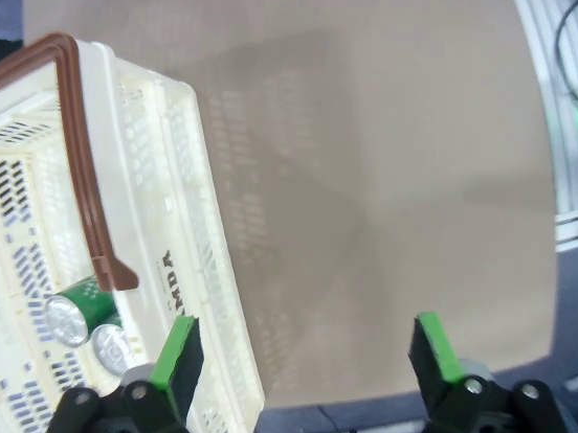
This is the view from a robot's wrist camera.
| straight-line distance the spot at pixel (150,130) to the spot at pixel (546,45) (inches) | 21 |
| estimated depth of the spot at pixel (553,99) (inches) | 17 |
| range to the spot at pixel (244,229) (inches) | 15 |
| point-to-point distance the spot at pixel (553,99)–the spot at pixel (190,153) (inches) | 20 |
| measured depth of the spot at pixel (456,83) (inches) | 13 |
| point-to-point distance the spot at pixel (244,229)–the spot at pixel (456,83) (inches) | 10 |
